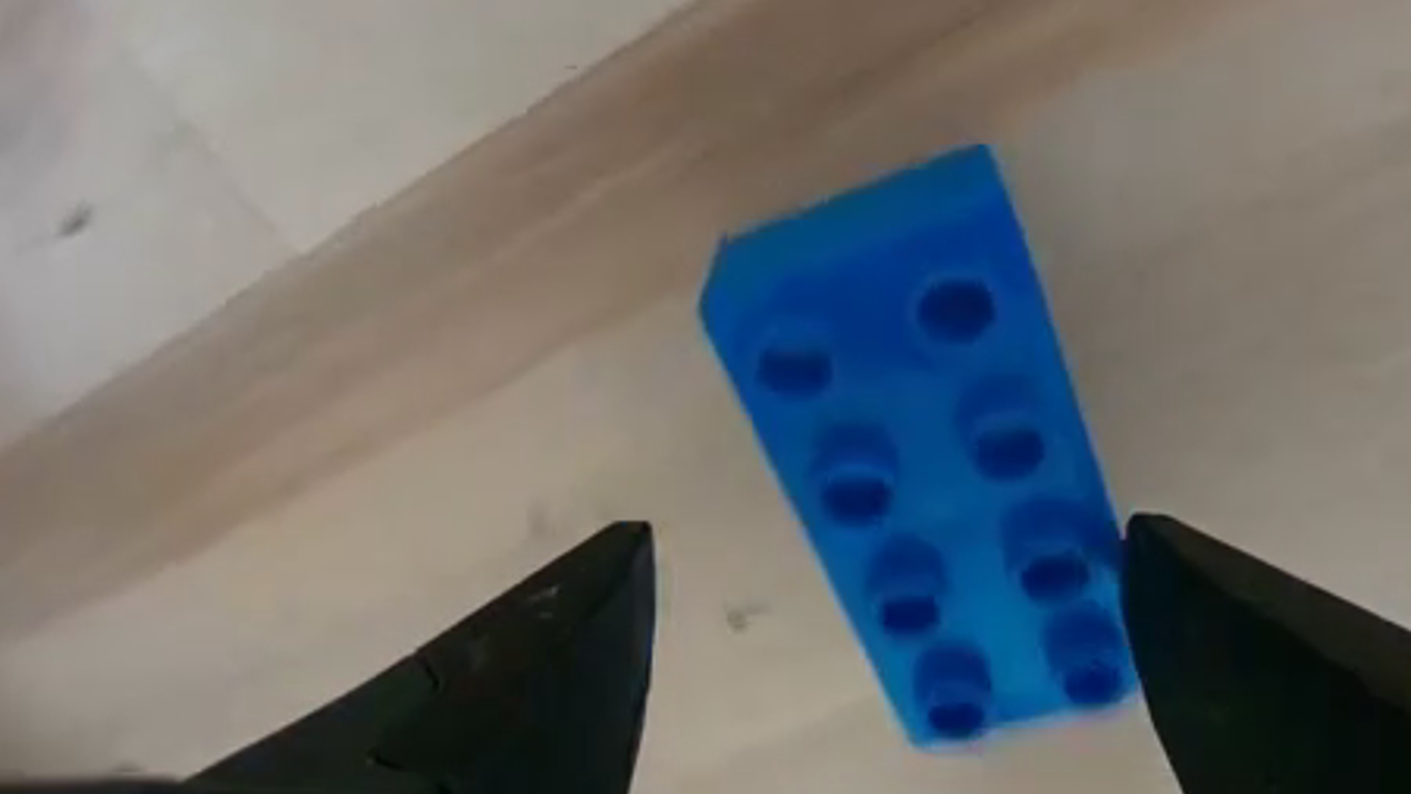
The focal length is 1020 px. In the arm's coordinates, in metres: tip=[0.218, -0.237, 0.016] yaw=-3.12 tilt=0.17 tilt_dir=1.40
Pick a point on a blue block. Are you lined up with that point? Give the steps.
Blue block: pixel (926, 444)
Where the gripper would land: (878, 548)
Error right in the image ≈ 0.004 m
Error up in the image ≈ 0.014 m
Image right, in the arm's axes = (cos(yaw), sin(yaw)) = (cos(-3.12), sin(-3.12)) = (-1.000, -0.022)
Image up, in the arm's axes = (-sin(yaw), cos(yaw)) = (0.022, -1.000)
Move = error right × image right + error up × image up = 0.004 × (-1.000, -0.022) + 0.014 × (0.022, -1.000) = (-0.004, -0.014) m
Goal = tip + move = (0.218, -0.237) + (-0.004, -0.014) = (0.214, -0.251) m
Length of the move = √((-0.004)² + (-0.014)²) = 0.015 m
Lined up (within 0.02 m)? 0.015 < 0.02, so yes
